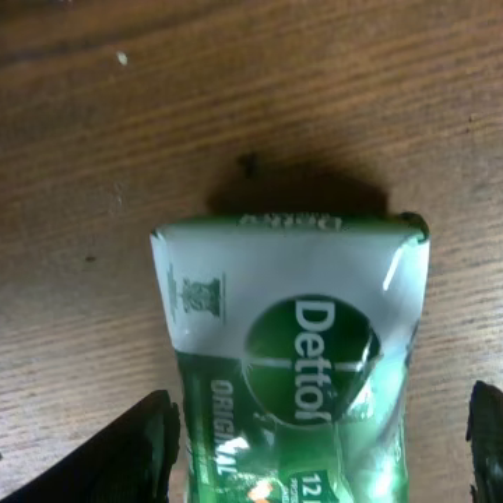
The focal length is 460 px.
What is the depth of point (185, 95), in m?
0.106
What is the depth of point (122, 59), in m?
0.105
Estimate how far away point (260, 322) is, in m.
0.083
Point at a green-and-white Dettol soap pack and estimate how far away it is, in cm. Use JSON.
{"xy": [291, 287], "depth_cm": 8.1}
